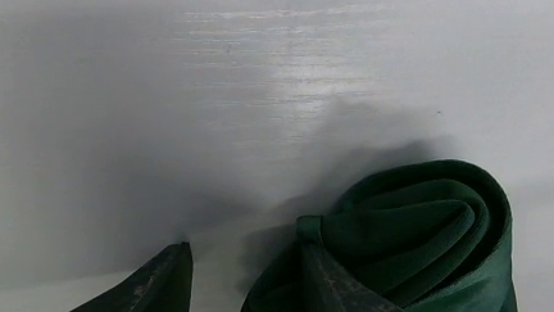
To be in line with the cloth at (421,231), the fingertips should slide 0.053 meters to the right.
